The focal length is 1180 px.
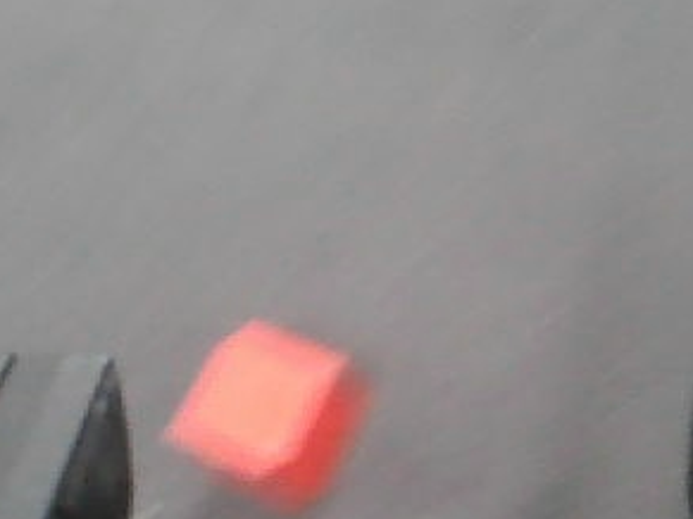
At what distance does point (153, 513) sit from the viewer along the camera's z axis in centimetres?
38.1

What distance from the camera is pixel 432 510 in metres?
0.361

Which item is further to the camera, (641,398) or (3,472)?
(641,398)

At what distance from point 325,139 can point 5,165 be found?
0.421ft

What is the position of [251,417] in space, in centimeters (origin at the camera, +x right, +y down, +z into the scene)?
(-2.7, 4.5, 34.9)

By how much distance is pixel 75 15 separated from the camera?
19.60 inches

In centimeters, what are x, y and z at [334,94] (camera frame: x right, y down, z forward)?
(-0.5, -6.3, 44.5)

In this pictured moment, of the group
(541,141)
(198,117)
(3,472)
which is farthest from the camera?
(198,117)

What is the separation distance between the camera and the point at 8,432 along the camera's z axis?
11.3 cm

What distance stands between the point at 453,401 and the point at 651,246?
8.2 cm

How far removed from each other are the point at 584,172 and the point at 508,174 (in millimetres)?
26

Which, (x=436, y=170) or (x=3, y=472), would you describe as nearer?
(x=3, y=472)

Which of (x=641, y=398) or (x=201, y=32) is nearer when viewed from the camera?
(x=641, y=398)

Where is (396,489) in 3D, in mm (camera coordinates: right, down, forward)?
(15, 68, 367)

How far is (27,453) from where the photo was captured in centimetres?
11.1

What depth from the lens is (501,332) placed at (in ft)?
1.256

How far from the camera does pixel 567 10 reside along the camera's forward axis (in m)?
0.438

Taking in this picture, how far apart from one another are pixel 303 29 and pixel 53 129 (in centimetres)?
10.6

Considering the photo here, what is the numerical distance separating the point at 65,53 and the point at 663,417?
28.1 cm

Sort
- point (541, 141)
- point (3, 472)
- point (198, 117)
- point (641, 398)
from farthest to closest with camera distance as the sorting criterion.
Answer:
point (198, 117)
point (541, 141)
point (641, 398)
point (3, 472)

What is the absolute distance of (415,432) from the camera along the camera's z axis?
1.228 ft

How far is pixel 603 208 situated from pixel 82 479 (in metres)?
0.306

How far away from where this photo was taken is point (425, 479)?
0.366m
